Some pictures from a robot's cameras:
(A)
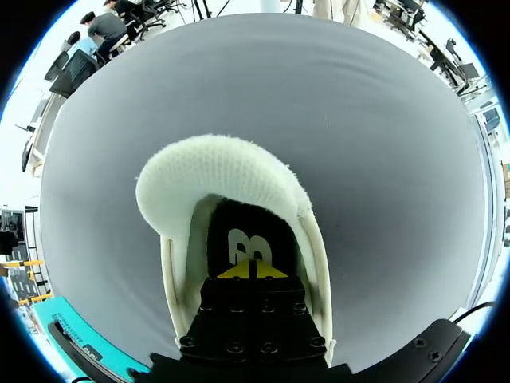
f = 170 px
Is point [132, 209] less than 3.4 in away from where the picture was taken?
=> no
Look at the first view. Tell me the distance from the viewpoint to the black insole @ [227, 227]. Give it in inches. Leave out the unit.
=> 4.4
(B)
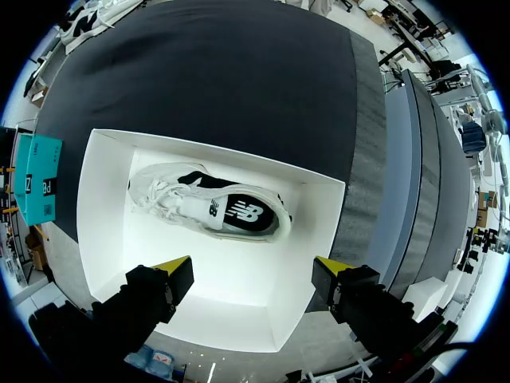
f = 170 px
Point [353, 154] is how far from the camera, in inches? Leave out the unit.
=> 13.2
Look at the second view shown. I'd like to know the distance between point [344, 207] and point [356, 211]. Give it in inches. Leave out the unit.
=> 1.6
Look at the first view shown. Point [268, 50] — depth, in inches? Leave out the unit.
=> 6.4
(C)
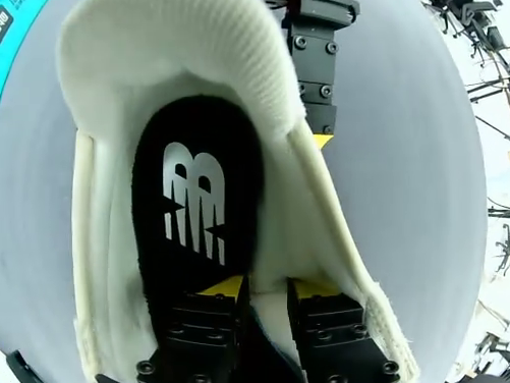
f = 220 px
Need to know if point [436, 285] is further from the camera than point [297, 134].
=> yes
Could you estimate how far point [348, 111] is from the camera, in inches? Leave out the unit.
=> 5.8
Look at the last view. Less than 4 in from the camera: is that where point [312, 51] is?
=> yes
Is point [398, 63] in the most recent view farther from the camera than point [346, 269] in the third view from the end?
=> yes
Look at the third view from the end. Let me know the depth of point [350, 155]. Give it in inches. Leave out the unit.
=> 5.6
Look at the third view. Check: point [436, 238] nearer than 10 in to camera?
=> yes
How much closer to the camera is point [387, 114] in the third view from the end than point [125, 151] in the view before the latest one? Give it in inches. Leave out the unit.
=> 4.6
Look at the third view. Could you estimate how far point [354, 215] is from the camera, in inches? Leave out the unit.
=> 5.7
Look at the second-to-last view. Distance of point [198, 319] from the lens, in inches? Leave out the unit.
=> 10.0
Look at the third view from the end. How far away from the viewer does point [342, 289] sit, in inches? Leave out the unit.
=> 5.1
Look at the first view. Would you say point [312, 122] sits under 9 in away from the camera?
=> yes
